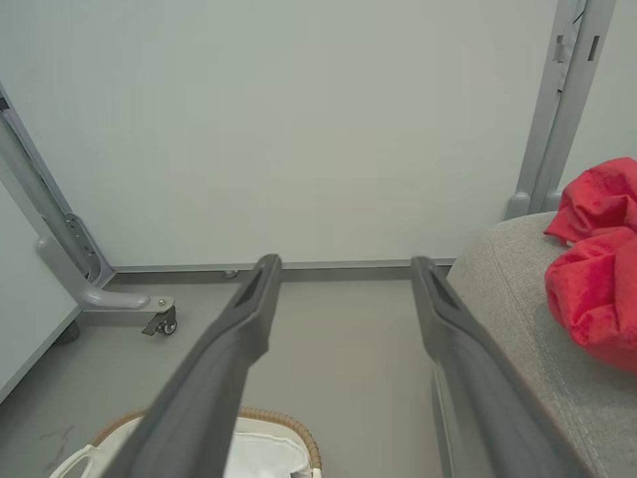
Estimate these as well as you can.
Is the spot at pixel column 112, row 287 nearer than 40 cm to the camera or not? nope
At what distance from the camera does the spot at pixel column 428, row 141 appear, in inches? 22.9
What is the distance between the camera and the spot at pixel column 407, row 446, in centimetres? 48.6
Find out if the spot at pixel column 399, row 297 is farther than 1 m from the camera nope
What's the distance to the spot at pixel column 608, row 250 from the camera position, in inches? 8.2
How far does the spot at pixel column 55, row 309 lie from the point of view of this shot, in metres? 0.674
